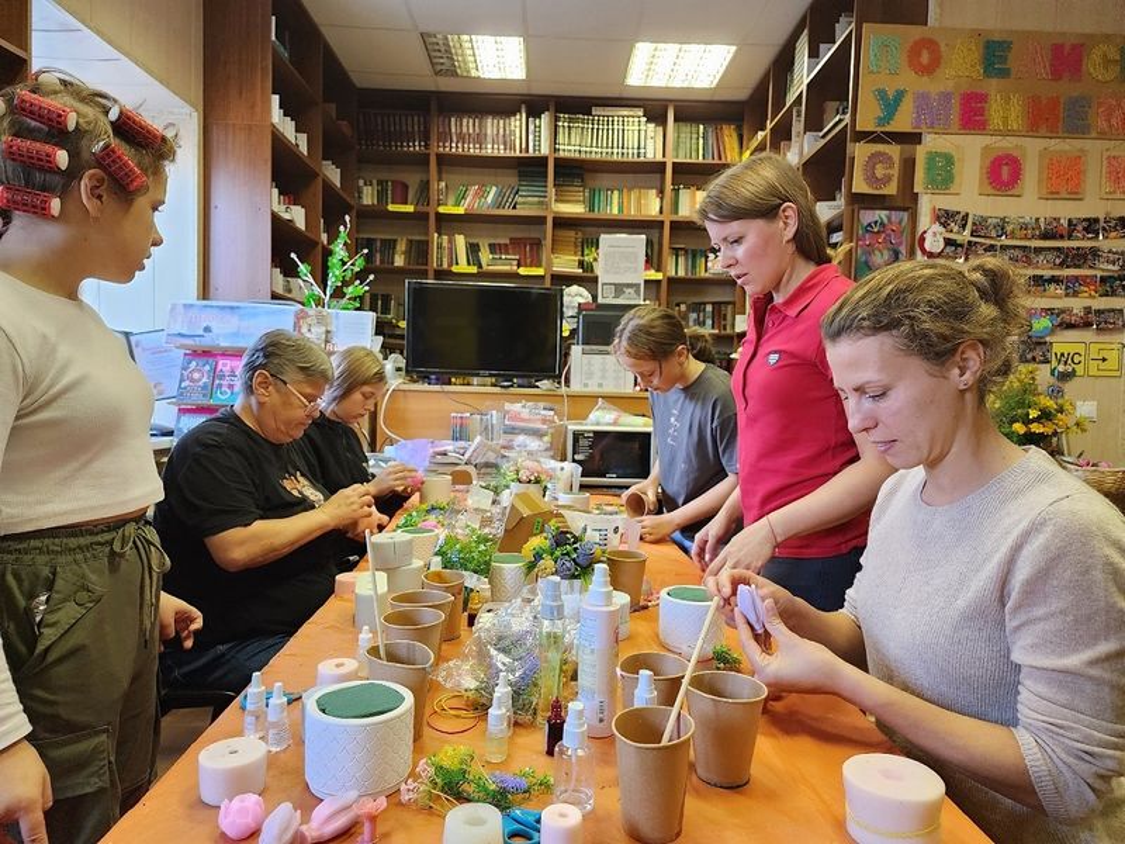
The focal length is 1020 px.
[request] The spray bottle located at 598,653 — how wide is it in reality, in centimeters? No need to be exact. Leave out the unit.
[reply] 5
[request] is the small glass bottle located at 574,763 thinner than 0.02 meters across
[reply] no
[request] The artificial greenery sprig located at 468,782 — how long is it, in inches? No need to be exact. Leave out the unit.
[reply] 6
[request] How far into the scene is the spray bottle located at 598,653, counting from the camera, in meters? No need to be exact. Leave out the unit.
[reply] 1.22
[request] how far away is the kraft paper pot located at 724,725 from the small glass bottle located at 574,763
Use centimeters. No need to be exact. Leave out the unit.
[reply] 17
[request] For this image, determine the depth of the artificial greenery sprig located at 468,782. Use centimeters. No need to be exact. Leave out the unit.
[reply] 107
